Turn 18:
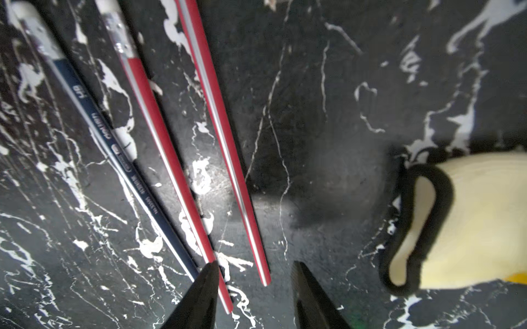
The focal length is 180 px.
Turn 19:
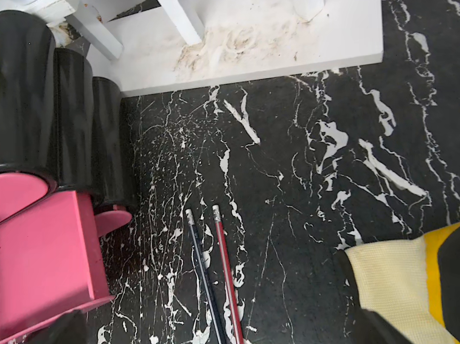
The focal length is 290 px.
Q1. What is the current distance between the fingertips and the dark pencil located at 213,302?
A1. My estimate: 22.2 cm.

